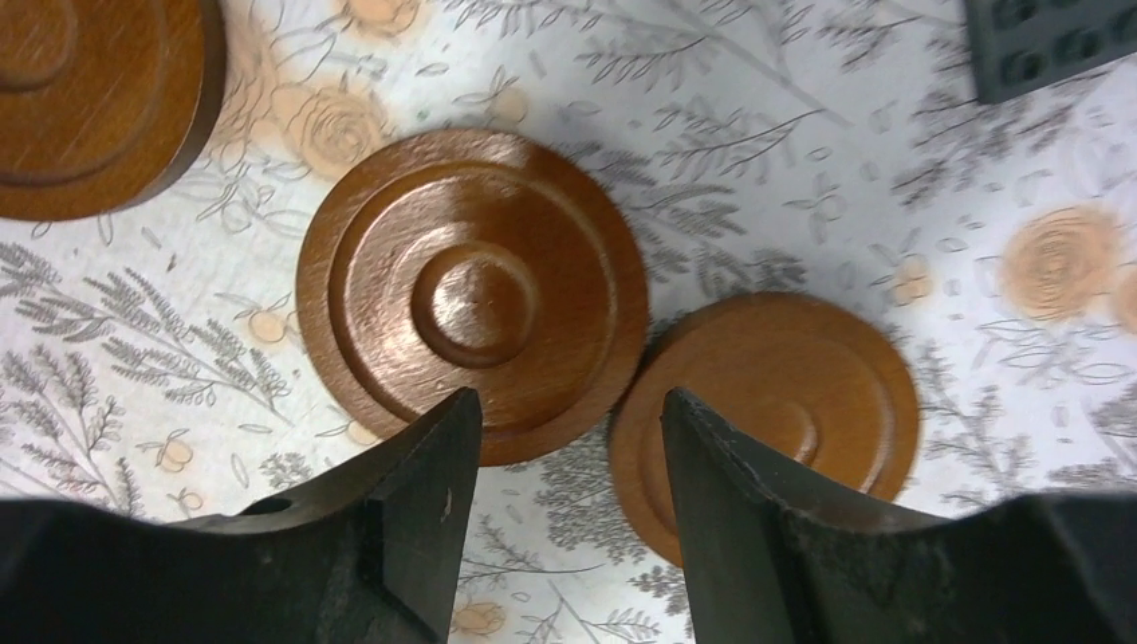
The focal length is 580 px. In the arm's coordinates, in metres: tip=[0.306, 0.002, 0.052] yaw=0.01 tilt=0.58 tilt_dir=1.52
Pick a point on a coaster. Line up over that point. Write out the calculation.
Coaster: at (471, 281)
Where the gripper would land: (566, 349)
Error right in the image ≈ -0.030 m
Error up in the image ≈ 0.021 m
Image right, in the arm's axes = (cos(yaw), sin(yaw)) = (cos(0.01), sin(0.01)) = (1.000, 0.010)
Image up, in the arm's axes = (-sin(yaw), cos(yaw)) = (-0.010, 1.000)
Move = error right · image right + error up · image up = -0.030 · (1.000, 0.010) + 0.021 · (-0.010, 1.000) = (-0.030, 0.021) m
Target = tip + move = (0.306, 0.002) + (-0.030, 0.021) = (0.276, 0.023) m
Length of the move = √((-0.030)² + 0.021²) = 0.037 m
Lined up before the move (within 0.02 m)? 0.037 ≥ 0.02, so no
